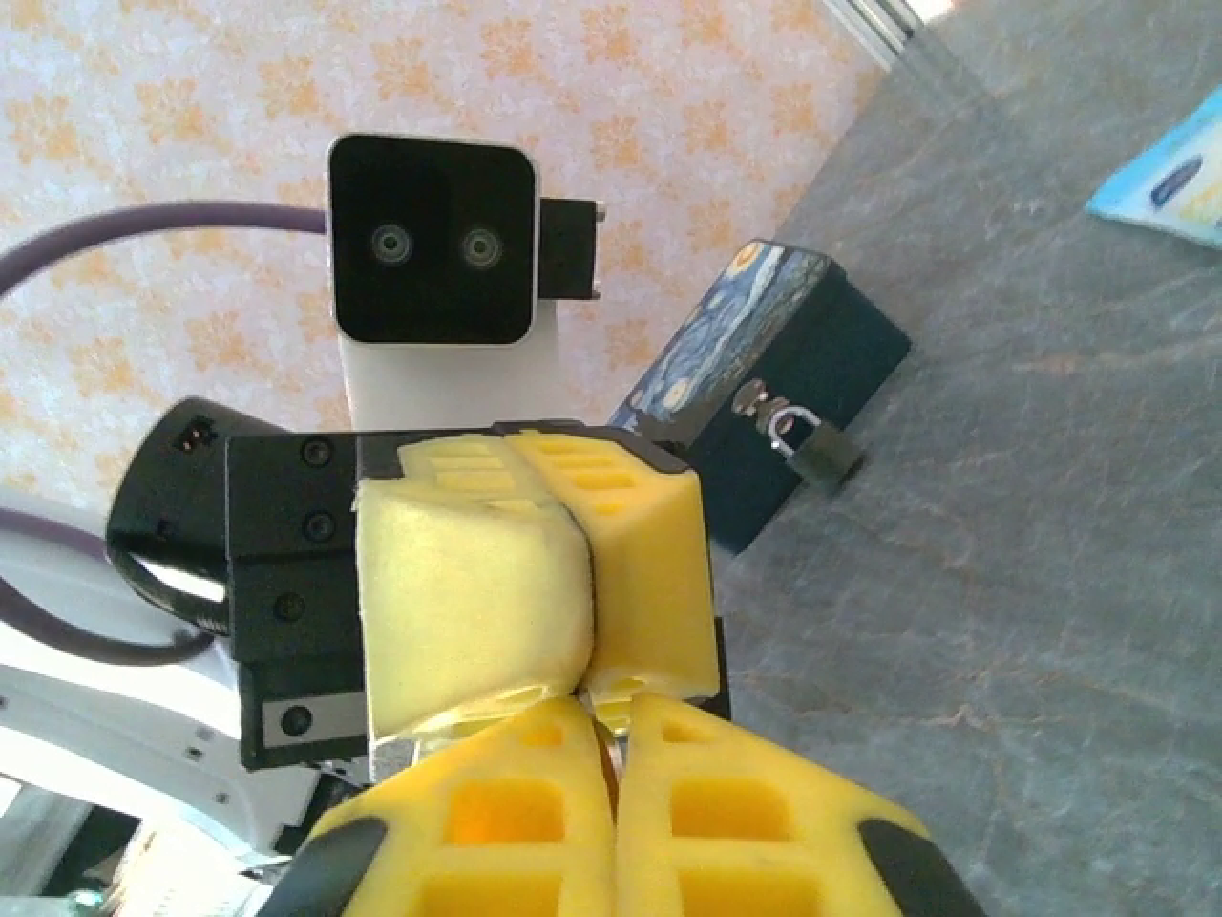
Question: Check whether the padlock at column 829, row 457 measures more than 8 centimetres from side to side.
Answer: No.

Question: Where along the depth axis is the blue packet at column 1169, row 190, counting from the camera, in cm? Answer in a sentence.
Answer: In this image, the depth of the blue packet at column 1169, row 190 is roughly 32.1 centimetres.

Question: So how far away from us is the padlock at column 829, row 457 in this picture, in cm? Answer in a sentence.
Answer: From the viewpoint of this photo, the padlock at column 829, row 457 is 40.1 centimetres away.

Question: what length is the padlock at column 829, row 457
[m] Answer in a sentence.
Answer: Judging from the image, the padlock at column 829, row 457 is about 0.054 metres long.

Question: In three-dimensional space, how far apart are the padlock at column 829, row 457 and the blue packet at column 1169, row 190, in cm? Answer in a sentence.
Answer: Measured in 3D, the distance from the padlock at column 829, row 457 to the blue packet at column 1169, row 190 is 19.0 centimetres.

